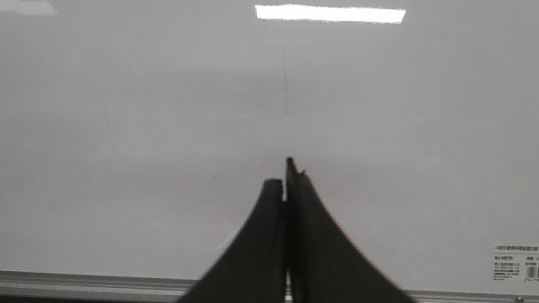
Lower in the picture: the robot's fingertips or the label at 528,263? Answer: the label at 528,263
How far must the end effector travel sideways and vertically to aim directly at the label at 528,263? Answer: right 0.181 m, down 0.164 m
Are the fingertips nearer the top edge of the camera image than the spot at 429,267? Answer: yes
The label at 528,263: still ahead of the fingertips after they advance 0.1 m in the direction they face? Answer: yes
